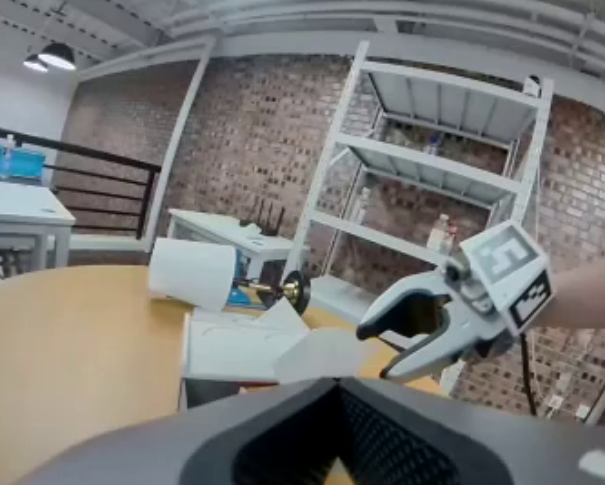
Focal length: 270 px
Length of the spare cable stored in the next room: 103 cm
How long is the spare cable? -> The spare cable is 103 cm long.
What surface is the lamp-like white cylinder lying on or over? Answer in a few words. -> A light wood-coloured tabletop
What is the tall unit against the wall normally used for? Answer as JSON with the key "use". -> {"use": "storing items on shelves"}
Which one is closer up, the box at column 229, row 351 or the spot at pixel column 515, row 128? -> the box at column 229, row 351
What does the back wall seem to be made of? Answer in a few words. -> Brick
